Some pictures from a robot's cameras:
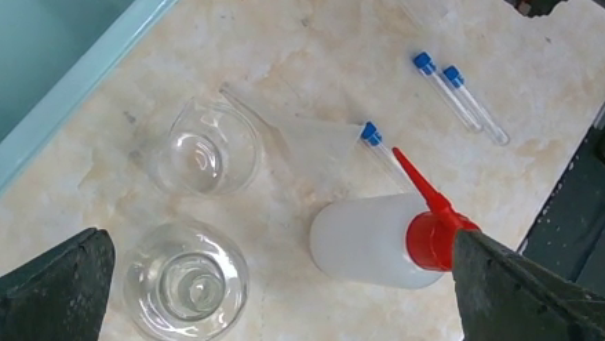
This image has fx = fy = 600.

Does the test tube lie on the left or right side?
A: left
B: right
B
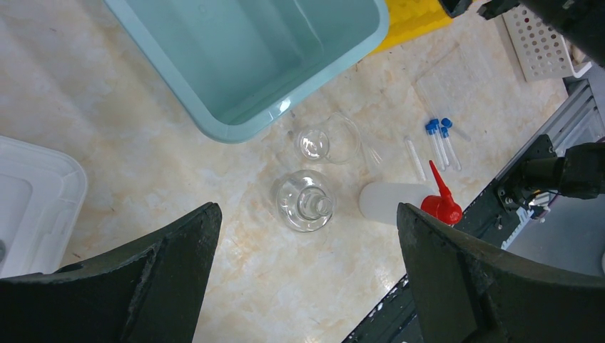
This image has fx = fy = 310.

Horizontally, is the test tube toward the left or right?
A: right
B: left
A
